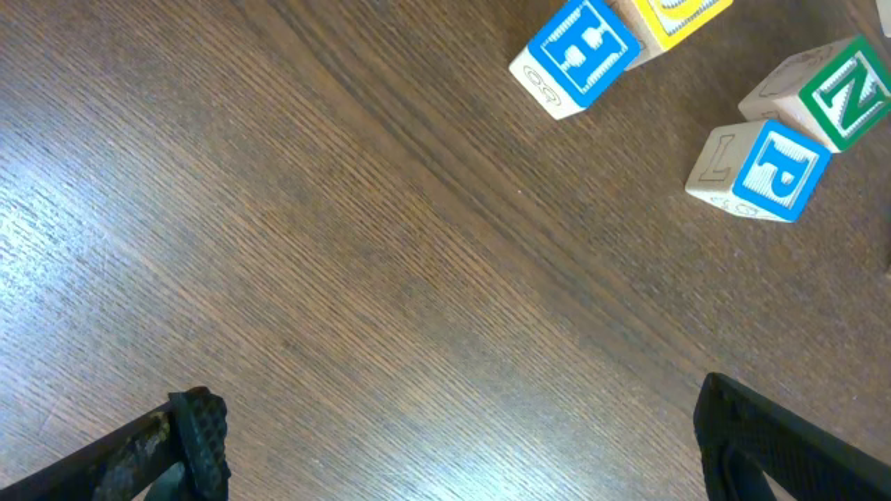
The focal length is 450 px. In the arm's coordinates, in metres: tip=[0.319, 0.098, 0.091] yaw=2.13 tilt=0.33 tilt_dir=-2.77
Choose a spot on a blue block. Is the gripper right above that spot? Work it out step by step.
Blue block: pixel (787, 160)
Where the gripper would land: (429, 297)
Error right in the picture ≈ 0.131 m
Error up in the picture ≈ 0.059 m
Picture right, in the arm's axes = (cos(yaw), sin(yaw)) = (cos(2.13), sin(2.13)) = (-0.531, 0.848)
Picture up, in the arm's axes = (-sin(yaw), cos(yaw)) = (-0.848, -0.531)
Move = error right × picture right + error up × picture up = 0.131 × (-0.531, 0.848) + 0.059 × (-0.848, -0.531) = (-0.120, 0.080) m
Target = tip + move = (0.319, 0.098) + (-0.120, 0.080) = (0.199, 0.178) m
Length of the move = √((-0.120)² + 0.080²) = 0.144 m
Lined up (within 0.02 m)? 0.144 ≥ 0.02, so no
